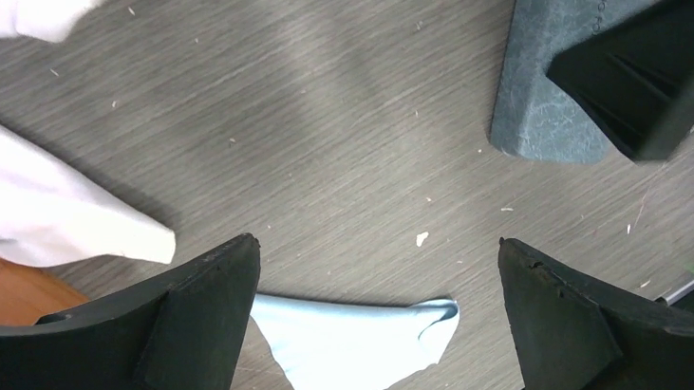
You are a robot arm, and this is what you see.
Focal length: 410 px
Question: How deep is the white cloth @ column 347, row 348 relative to the fingertips, in the gripper's pointing direction (centimetres)?
Answer: 1.5 centimeters

Question: Please say if the white cloth @ column 347, row 348 is on the left or right of the tool.
Answer: left

